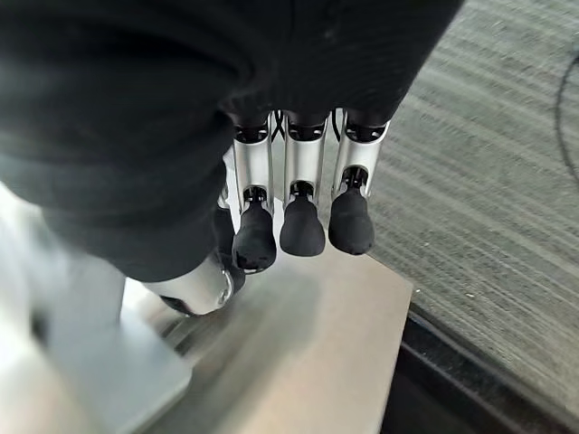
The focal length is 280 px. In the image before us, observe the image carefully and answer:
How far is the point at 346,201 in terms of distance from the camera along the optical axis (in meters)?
0.14

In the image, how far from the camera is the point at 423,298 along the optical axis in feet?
1.63

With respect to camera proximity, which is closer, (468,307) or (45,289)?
(45,289)

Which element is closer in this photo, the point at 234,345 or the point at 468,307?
the point at 234,345

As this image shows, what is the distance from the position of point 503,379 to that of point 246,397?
1.718 ft

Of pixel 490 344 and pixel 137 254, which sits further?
pixel 490 344

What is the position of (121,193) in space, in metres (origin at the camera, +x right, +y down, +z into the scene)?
(-0.034, -0.009, 0.063)

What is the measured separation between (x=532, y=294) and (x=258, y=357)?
0.48 m

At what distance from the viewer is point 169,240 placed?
0.262ft

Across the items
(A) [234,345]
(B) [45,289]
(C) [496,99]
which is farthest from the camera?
(C) [496,99]

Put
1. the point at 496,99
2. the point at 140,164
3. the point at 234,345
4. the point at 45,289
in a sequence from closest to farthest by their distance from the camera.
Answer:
the point at 140,164, the point at 45,289, the point at 234,345, the point at 496,99

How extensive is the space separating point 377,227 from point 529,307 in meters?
0.25

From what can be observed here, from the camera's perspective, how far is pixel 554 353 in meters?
0.43

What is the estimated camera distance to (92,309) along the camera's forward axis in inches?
5.04

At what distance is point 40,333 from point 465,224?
0.52 m

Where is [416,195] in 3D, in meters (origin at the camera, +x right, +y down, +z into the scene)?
(0.231, -0.060, 0.473)

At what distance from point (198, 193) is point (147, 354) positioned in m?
0.11

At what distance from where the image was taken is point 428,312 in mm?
497

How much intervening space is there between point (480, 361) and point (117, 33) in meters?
0.61

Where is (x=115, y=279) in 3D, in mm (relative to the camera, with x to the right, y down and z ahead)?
(-70, 21, 125)

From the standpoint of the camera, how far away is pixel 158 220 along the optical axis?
0.241 ft

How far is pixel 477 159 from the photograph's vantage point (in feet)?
1.41

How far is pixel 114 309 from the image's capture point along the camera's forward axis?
136 millimetres
